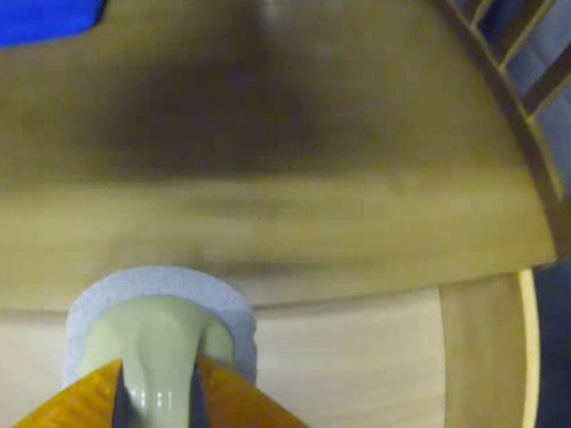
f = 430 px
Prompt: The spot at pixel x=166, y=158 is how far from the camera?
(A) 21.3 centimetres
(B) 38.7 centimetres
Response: (A)

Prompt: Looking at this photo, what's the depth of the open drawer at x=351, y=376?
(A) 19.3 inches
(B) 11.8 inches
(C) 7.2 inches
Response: (B)

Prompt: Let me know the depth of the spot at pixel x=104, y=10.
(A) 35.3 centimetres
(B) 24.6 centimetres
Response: (B)

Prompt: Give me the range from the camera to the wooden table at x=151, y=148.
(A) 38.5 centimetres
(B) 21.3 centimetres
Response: (B)

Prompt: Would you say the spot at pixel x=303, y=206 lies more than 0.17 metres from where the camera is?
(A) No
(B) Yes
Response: (B)

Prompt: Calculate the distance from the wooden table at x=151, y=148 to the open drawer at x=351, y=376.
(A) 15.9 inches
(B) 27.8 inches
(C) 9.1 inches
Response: (C)

